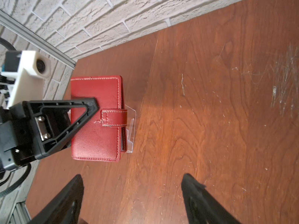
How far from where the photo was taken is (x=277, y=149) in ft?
0.674

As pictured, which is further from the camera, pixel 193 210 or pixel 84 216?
pixel 84 216

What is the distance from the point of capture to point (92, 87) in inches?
6.26

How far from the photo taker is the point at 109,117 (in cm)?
15.8

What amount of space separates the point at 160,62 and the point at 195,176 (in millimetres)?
272

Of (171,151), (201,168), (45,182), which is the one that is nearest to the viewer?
(201,168)

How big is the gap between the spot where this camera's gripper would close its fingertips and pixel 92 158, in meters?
0.086

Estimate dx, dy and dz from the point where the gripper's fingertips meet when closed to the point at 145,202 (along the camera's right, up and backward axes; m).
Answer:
(0.004, -0.126, -0.170)

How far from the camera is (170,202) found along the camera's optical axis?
0.805 ft

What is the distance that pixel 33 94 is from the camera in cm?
15.9

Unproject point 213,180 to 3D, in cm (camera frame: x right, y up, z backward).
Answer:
(10.2, -10.6, -22.7)

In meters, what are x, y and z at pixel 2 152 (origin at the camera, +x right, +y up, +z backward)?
(-0.152, -0.040, -0.111)

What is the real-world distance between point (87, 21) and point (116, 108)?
44.9cm

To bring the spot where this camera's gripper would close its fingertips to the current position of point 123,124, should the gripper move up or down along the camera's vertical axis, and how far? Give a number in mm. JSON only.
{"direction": "up", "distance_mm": 33}

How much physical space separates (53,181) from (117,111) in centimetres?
49.9

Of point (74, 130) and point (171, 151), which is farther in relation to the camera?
point (171, 151)

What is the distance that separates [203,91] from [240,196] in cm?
17.2

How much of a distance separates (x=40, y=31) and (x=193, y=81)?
70.8cm

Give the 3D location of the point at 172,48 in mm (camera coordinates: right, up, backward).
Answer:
(59, 163, -353)

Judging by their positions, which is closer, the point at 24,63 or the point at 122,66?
the point at 24,63

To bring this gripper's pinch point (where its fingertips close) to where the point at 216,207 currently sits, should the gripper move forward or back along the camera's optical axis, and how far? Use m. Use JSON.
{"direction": "back", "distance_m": 0.024}

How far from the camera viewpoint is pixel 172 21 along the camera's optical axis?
1.235ft

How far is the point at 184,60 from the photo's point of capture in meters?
0.322

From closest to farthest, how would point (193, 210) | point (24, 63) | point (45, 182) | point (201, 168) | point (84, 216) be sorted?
point (193, 210)
point (24, 63)
point (201, 168)
point (84, 216)
point (45, 182)

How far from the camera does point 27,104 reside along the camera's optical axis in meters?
0.131

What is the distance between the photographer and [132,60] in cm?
42.2
